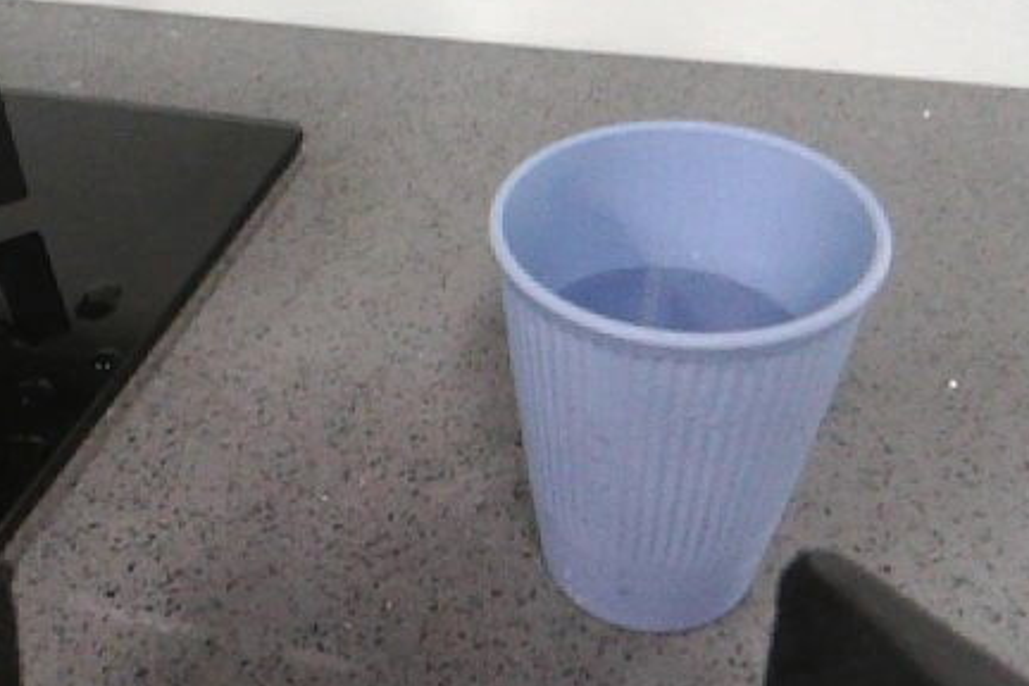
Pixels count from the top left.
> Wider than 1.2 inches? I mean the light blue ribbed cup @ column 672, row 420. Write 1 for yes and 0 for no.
1
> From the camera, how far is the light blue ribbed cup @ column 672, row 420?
23.2 centimetres.
